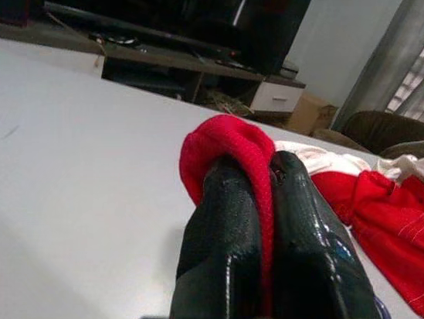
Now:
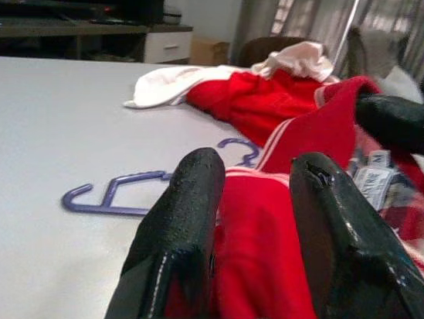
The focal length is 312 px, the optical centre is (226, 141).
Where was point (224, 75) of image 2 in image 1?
[352, 169]
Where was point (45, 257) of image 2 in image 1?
out of view
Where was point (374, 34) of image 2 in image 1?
out of view
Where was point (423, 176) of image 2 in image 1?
out of view
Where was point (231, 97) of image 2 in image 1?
[358, 200]
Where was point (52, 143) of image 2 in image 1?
[174, 208]
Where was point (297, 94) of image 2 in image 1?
out of view
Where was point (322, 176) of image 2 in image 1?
on the gripper
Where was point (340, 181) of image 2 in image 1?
on the gripper
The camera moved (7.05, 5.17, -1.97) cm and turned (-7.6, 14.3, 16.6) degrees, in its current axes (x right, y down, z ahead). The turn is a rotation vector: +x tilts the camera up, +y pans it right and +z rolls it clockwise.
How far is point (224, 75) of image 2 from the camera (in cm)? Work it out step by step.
Match in image 1: (352, 169)
Lens distortion: small
With the camera's turn undone = (352, 169) rotated by (7.6, -14.3, -16.6) degrees = (266, 103)
Shift in x = 266 - 224 = 42 px
Pixels from centre = 266 - 226 = 40 px
Depth = (focal length · move right - pixels from centre · move ahead) / shift = (312 · 7.05 - 40 · (-1.97)) / 42 = (2199.6 - (-78.8)) / 42 = 2278.4 / 42 = 54.2 cm
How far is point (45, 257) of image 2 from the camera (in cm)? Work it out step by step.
Match in image 1: out of view, so can't triangulate
Depth by eye ≈ 21.1 cm
